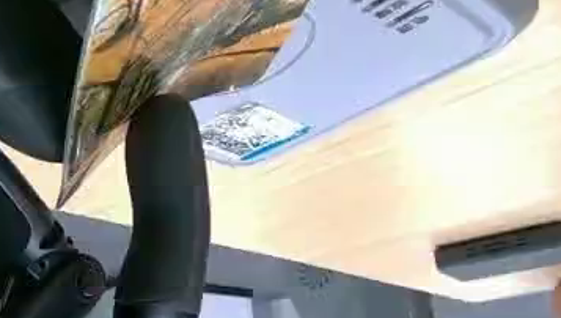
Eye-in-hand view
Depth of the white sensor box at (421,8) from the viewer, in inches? The white sensor box at (421,8) sits about 5.2 in away.
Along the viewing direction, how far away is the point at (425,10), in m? It's roughly 0.133 m from the lens.
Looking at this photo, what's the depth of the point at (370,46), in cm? It's roughly 14.2 cm from the lens.
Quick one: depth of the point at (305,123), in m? Roughly 0.171 m from the viewpoint.
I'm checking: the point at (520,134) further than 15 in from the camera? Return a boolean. False
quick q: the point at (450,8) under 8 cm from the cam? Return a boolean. False
